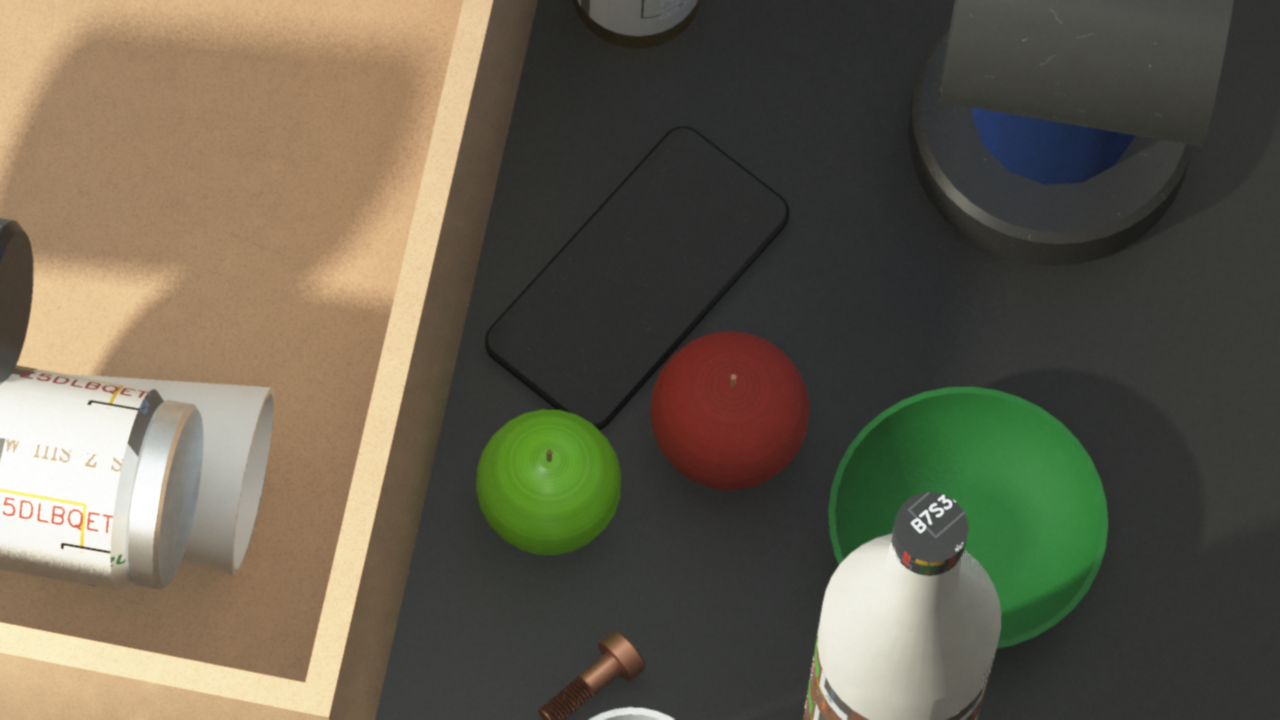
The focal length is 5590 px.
Are the camera and the bolt near 596,676 less than 120 centimeters apart? Return a boolean.
False
Distance of the jar near 95,479 relative to the bowl near 999,488? Round it.
44 centimeters.
Is the gap between the camera and the phone near 637,277 smaller than 500 centimeters? Return a boolean.
True
How far would I have to move to get from the phone near 637,277 to the bolt near 596,676 in a straight line? Round it.
20 centimeters.
depth from camera for the bowl near 999,488
Round it.
258 centimeters.
What's the range from the camera to the jar near 95,479? Round it.
241 centimeters.
What depth does the camera see the spot at pixel 111,165 at? Round it.
263 centimeters.
Estimate the camera's range to the spot at pixel 8,671. Round it.
234 centimeters.
